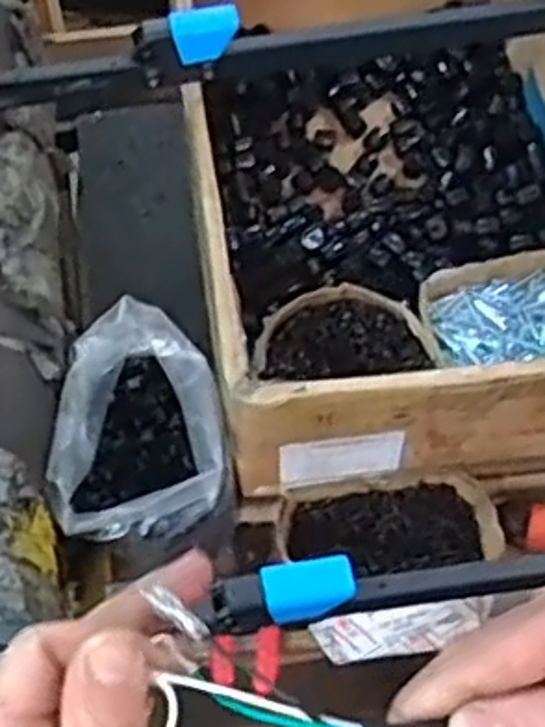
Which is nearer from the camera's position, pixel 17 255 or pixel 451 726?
pixel 451 726

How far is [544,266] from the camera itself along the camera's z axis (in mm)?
970

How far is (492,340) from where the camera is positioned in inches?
36.69

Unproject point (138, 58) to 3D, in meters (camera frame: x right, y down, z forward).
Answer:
(-0.111, -0.249, 0.876)

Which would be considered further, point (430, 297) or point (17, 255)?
point (430, 297)

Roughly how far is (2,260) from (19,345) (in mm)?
75

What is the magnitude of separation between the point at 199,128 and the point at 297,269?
0.177m

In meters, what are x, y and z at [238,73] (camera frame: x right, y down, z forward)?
(-0.037, -0.299, 1.111)

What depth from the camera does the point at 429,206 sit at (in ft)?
3.451

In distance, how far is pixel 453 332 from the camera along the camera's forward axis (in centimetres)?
92.9

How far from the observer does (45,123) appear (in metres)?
0.942

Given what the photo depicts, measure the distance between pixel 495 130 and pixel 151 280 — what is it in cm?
37.1

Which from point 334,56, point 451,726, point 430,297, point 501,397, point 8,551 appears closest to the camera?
point 451,726

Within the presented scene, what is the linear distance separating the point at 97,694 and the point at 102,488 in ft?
1.775

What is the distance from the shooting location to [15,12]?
38.79 inches

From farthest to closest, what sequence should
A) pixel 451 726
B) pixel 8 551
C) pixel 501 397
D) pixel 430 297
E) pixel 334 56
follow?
pixel 334 56, pixel 430 297, pixel 501 397, pixel 8 551, pixel 451 726

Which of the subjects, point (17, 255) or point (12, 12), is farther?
point (12, 12)

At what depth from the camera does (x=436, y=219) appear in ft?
3.412

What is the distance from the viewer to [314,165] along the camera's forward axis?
1093 mm

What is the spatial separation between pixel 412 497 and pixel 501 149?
1.225ft

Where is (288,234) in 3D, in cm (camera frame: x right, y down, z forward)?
(1.4, -12.2, 102.2)

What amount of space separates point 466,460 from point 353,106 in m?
0.441

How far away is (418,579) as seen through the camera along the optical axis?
649 mm
